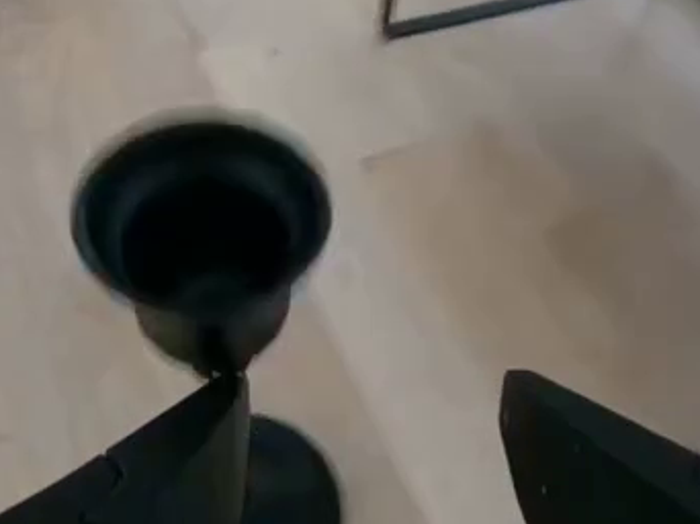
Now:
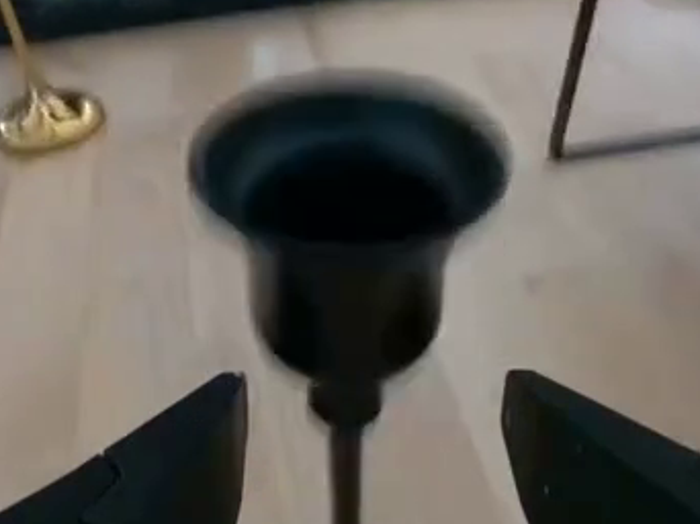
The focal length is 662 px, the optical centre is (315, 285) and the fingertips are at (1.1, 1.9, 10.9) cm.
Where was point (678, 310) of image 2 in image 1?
[494, 183]
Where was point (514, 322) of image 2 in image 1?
[357, 208]
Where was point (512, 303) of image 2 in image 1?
[354, 189]
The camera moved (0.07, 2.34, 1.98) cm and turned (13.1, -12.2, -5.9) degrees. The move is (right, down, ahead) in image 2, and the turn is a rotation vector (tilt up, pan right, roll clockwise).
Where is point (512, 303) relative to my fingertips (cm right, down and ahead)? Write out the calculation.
In image 1: (354, 189)
Lens distortion: small
Without the rotation = (354, 189) rotated by (-13.1, 12.2, 5.9) degrees = (501, 353)
Disparity in y = 353 − 303 = 50 px
Pixels from centre = 353 − 285 = 68 px
Depth = (focal length × move down − pixels from centre × move ahead) ÷ disparity = (662 × 2.34 − 68 × 1.98) ÷ 50 = (1549.08 − 134.64) ÷ 50 = 1414.44 ÷ 50 = 28.3 cm
Right of the camera = (x − centre x) × depth ÷ focal length = (512 − 315) × 28.3 ÷ 662 = 8.4 cm
Down from the camera = (y − centre y) × depth ÷ focal length = (303 − 285) × 28.3 ÷ 662 = 0.8 cm
From the fingertips = (right, down, depth) − fingertips = (8.4, 0.8, 28.3) − (1.1, 1.9, 10.9) = (7.3, -1.1, 17.4) cm
Between the fingers? no
